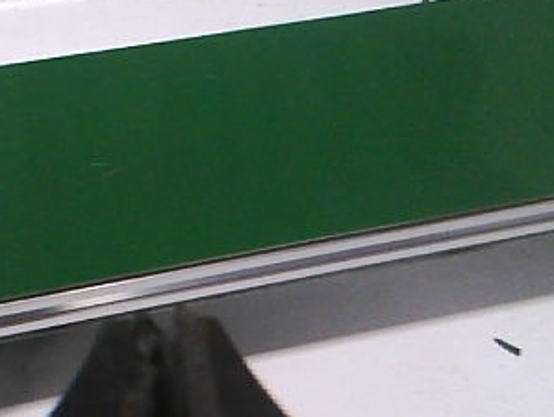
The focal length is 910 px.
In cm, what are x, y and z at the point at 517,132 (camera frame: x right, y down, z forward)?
(10.9, -3.5, 43.5)

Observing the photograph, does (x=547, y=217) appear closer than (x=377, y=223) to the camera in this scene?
No

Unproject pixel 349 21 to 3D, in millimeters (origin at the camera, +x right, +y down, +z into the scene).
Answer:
(38, -99, 488)

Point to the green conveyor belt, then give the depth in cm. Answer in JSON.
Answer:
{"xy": [119, 175], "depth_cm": 39.7}

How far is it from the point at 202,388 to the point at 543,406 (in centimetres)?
34.8

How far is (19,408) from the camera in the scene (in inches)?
15.31

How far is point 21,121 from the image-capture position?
1.363 ft

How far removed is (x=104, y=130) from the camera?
415 millimetres

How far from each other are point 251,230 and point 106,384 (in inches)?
11.12

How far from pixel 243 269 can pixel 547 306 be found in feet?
0.540

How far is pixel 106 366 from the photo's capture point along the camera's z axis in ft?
0.337

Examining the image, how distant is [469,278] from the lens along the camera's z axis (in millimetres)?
466

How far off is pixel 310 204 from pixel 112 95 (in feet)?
0.377

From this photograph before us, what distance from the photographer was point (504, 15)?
0.502m

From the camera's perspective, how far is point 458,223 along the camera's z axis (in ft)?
1.314

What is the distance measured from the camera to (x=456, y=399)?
1.366ft

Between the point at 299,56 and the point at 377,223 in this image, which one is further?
the point at 299,56

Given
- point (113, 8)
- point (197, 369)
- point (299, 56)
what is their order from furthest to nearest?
point (113, 8) → point (299, 56) → point (197, 369)
